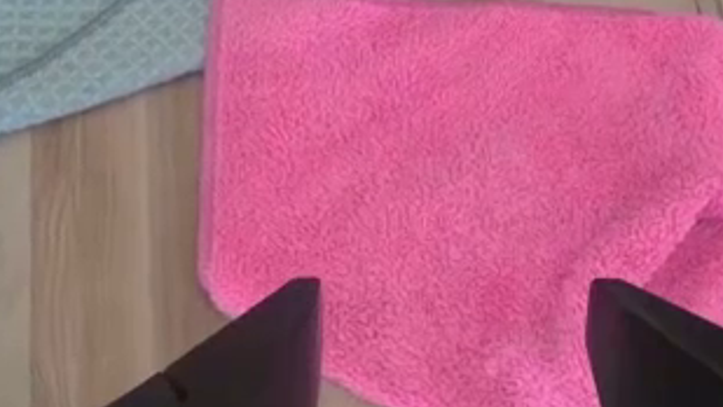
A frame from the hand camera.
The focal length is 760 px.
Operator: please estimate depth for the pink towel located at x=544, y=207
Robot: The pink towel located at x=544, y=207 has a depth from the camera of 30.9 centimetres.
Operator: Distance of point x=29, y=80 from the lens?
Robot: The distance between the lens and point x=29, y=80 is 29.9 centimetres.
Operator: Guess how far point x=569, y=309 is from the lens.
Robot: Point x=569, y=309 appears at a camera distance of 27.9 centimetres.
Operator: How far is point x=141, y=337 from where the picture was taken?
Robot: Point x=141, y=337 sits 28.9 centimetres from the camera.
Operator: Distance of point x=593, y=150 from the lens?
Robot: Relative to the camera, point x=593, y=150 sits at a depth of 31.7 centimetres.
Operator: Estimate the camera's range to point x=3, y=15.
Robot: The estimated depth of point x=3, y=15 from the camera is 30.5 centimetres.
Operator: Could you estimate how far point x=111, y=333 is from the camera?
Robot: In this image, the depth of point x=111, y=333 is roughly 28.8 centimetres.
